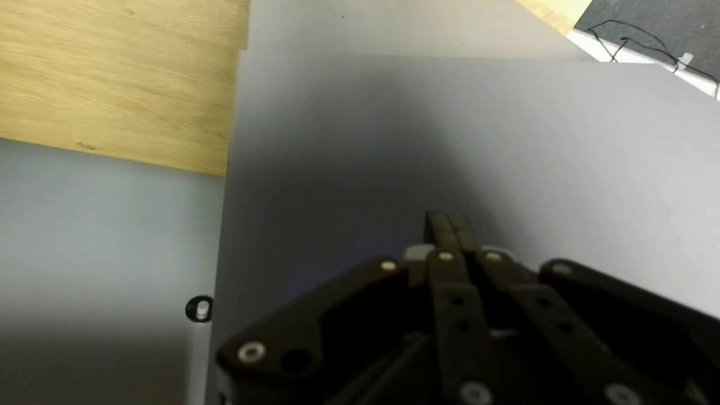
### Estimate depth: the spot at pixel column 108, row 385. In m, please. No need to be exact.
0.65 m

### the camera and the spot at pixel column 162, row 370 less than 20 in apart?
nope

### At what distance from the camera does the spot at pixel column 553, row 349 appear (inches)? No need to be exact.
3 in

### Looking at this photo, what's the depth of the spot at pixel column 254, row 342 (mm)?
94 mm

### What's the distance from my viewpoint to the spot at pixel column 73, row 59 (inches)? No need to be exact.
25 in

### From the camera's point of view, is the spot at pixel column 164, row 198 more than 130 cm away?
nope

